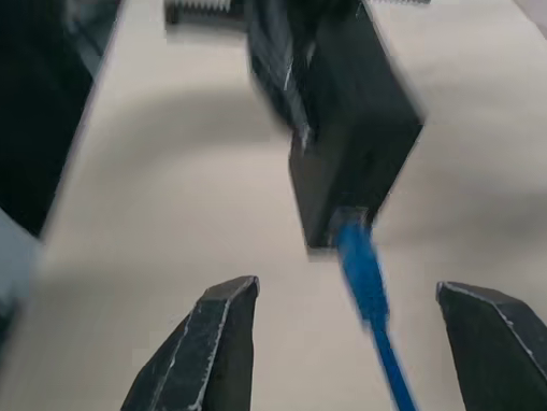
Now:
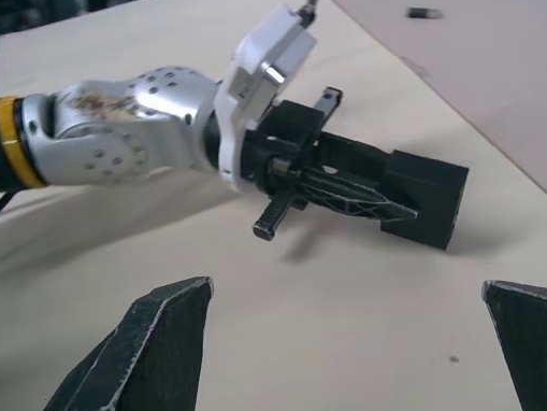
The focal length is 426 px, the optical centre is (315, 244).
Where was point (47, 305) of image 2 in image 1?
[120, 228]
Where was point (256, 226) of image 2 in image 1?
moved
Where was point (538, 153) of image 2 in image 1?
out of view
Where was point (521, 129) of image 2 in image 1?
out of view
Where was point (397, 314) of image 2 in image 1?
hidden
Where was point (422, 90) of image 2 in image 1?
out of view
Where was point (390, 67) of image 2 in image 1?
[526, 40]
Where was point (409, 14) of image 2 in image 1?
out of view
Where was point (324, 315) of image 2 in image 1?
hidden
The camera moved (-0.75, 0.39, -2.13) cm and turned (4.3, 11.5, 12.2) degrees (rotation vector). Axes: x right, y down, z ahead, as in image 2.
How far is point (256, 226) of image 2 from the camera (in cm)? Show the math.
In image 1: it moved, so can't triangulate
Depth by eye: about 23.9 cm
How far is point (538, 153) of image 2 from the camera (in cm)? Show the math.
In image 1: out of view, so can't triangulate
Depth by eye: about 30.1 cm
